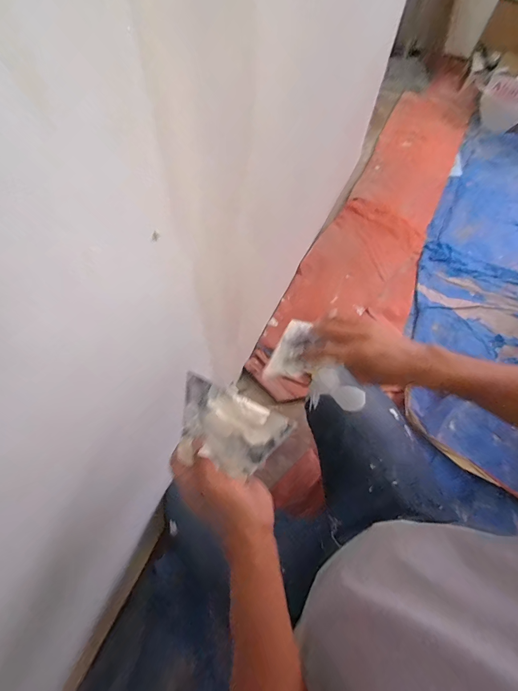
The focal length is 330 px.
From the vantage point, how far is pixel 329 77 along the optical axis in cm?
140.5

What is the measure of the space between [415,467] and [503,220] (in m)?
1.273

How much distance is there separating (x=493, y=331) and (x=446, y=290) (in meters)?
0.201

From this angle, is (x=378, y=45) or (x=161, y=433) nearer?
(x=161, y=433)

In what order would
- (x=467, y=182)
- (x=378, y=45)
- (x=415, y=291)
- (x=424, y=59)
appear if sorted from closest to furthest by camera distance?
(x=415, y=291)
(x=378, y=45)
(x=467, y=182)
(x=424, y=59)

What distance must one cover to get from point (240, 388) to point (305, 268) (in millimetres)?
498

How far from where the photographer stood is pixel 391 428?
0.623 m

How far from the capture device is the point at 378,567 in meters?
0.374

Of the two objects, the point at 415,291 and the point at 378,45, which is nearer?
the point at 415,291

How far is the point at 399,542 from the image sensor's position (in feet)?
1.333

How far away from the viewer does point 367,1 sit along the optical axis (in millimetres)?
1158

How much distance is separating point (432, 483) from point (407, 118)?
5.503ft

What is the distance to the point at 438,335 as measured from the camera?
1.086m

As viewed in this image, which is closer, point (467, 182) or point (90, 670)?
point (90, 670)

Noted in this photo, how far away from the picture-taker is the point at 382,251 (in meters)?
1.212

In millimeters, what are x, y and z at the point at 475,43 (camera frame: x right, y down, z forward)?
(1306, -1818, 1982)

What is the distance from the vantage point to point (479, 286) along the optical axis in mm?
1181

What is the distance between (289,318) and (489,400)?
0.692 meters

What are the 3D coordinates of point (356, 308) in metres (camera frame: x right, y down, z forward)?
(0.323, -0.122, 1.093)

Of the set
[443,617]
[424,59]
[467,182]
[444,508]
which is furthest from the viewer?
[424,59]

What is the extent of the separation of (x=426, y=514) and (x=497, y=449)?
52.2cm

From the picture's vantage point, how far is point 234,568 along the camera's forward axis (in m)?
0.327

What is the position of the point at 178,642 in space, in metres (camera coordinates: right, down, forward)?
(-0.110, 0.403, 0.446)
